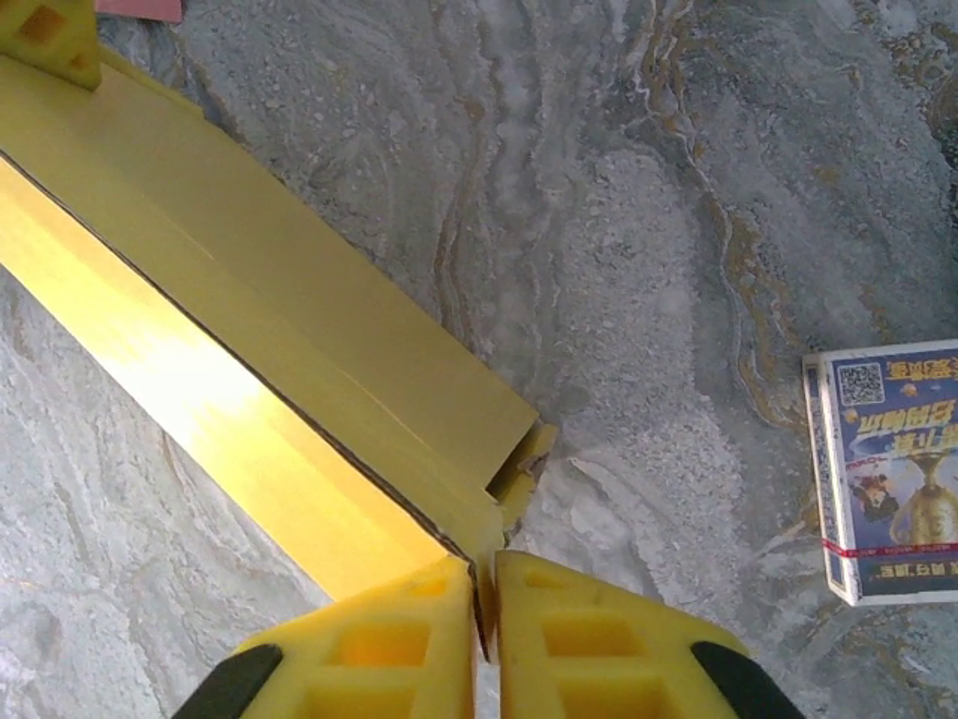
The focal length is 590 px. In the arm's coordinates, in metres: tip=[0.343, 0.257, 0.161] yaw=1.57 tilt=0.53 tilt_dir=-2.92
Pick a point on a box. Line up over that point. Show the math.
Box: at (883, 423)
Spot straight below the gripper: (532, 475)
Error right in the picture ~ 0.123 m
Error up in the picture ~ 0.020 m
Picture right, in the arm's axes = (cos(yaw), sin(yaw)) = (cos(1.57), sin(1.57)) = (0.001, 1.000)
Picture up, in the arm's axes = (-sin(yaw), cos(yaw)) = (-1.000, 0.001)
Move = error right * picture right + error up * picture up = 0.123 * (0.001, 1.000) + 0.020 * (-1.000, 0.001) = (-0.020, 0.123) m
New position = tip + move = (0.343, 0.257) + (-0.020, 0.123) = (0.323, 0.380) m
Length of the move = sqrt((-0.020)**2 + 0.123**2) = 0.125 m
Lined up to begin with (within 0.02 m)? 0.125 >= 0.02, so no
